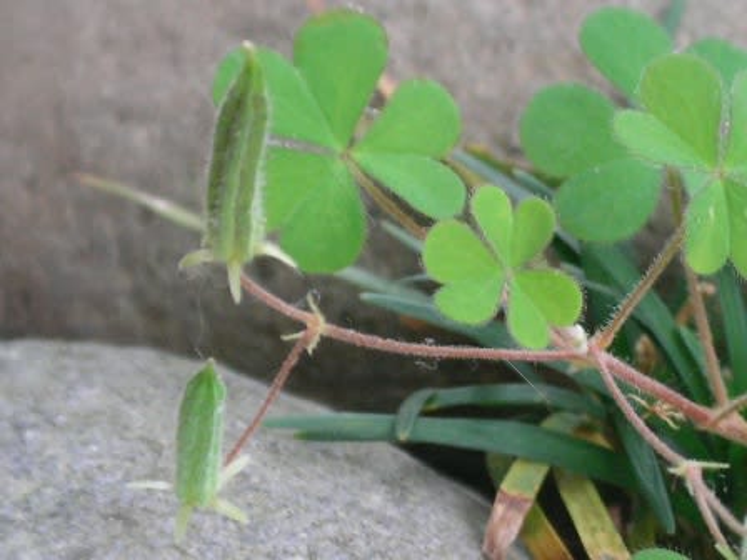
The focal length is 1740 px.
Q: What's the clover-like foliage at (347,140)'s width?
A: About 0.6 in.
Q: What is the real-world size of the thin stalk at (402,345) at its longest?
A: About 0.8 in.
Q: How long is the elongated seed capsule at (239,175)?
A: About 0.6 in.
